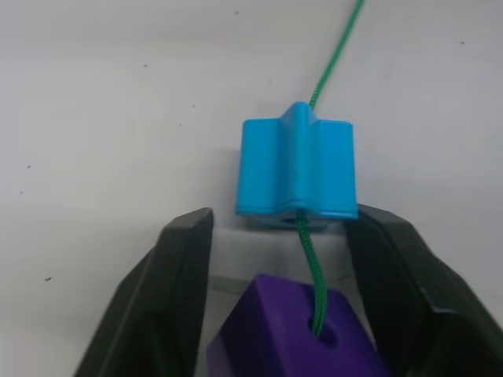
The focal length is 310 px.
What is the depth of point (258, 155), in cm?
9.0
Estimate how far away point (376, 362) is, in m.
0.068
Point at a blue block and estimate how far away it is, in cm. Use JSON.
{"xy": [297, 156], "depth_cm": 8.0}
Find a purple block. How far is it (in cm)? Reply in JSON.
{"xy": [264, 339], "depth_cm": 6.7}
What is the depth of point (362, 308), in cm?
9.3
